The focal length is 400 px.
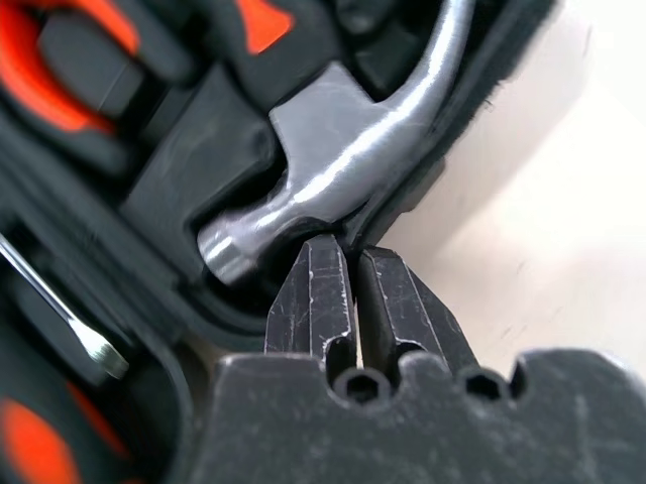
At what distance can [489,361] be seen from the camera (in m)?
0.118

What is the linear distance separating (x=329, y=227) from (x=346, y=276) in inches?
0.96

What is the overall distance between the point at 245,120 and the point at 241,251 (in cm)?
3.7

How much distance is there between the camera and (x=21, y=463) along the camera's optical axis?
101mm

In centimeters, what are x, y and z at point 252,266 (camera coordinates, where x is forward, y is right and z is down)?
(10.5, -1.8, 0.8)

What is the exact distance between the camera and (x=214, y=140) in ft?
0.375

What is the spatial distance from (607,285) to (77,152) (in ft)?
0.543

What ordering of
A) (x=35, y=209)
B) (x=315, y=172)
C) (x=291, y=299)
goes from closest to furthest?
1. (x=291, y=299)
2. (x=315, y=172)
3. (x=35, y=209)

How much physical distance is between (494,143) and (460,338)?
0.283 feet

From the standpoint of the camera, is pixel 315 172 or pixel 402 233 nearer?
pixel 315 172

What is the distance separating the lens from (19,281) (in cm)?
11.7

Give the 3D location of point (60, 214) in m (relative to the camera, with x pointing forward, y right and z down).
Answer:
(0.120, -0.080, -0.007)

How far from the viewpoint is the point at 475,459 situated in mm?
38

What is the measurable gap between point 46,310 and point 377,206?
100 mm

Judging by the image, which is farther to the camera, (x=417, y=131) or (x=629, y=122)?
(x=629, y=122)

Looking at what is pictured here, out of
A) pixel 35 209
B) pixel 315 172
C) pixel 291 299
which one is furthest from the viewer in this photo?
pixel 35 209

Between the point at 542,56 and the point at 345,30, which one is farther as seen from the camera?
the point at 542,56

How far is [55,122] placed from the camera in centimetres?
12.2

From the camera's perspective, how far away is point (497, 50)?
9.9 centimetres

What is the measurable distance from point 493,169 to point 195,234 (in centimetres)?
9.5

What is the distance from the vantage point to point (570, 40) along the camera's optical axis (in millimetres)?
131

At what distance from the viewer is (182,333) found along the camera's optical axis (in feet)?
0.370

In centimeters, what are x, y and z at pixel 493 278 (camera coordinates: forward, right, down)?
(12.2, 5.3, 1.3)
